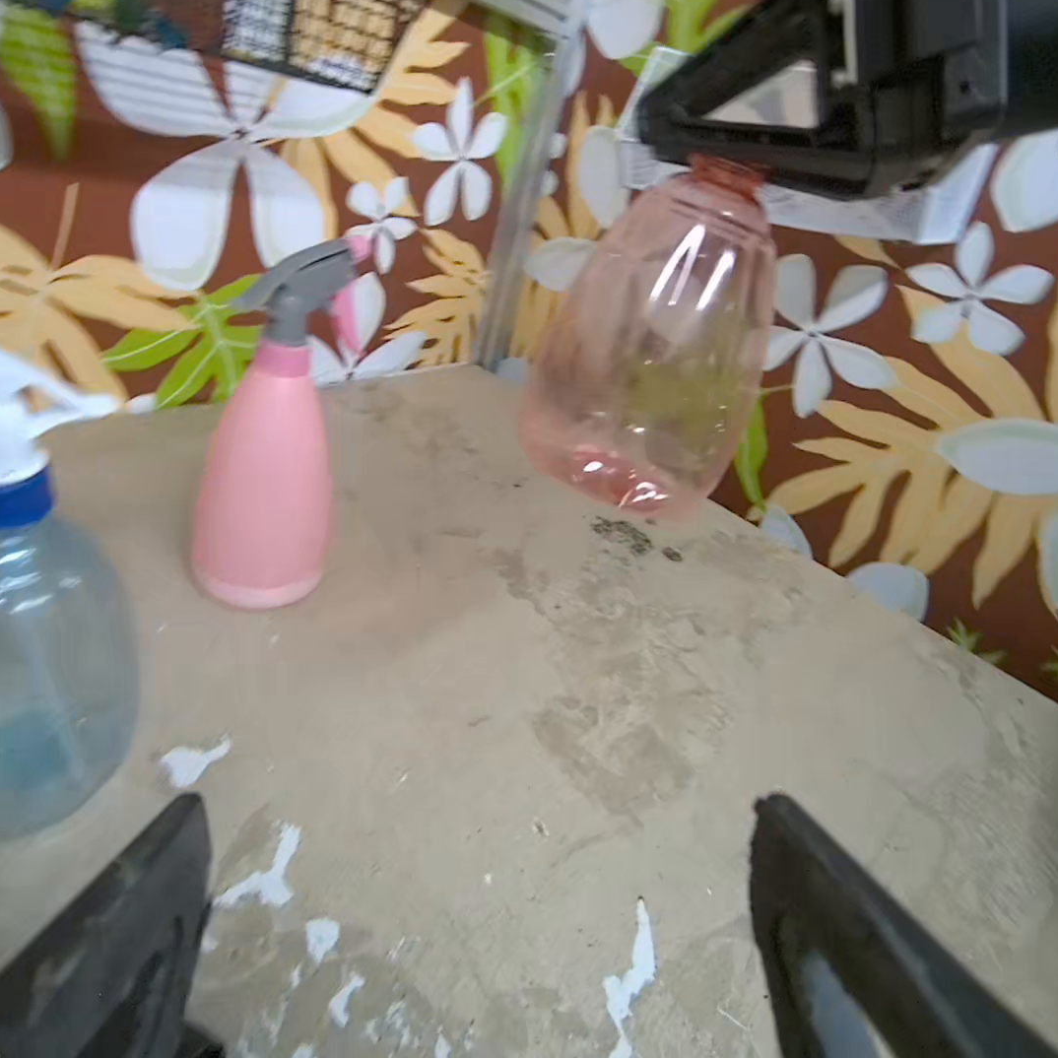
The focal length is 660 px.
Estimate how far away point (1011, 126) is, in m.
0.196
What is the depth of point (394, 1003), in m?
0.249
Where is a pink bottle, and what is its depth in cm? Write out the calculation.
Pixel: (260, 538)
Edge pixels: (250, 607), (299, 252)
Size in the image = sqrt((299 - 250)^2 + (607 - 252)^2) = 358 px
Actual size ≈ 19.6 cm
Distance = focal length * actual size / size in the image = 660 * 19.6 / 358 = 36.1 cm
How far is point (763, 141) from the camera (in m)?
0.223
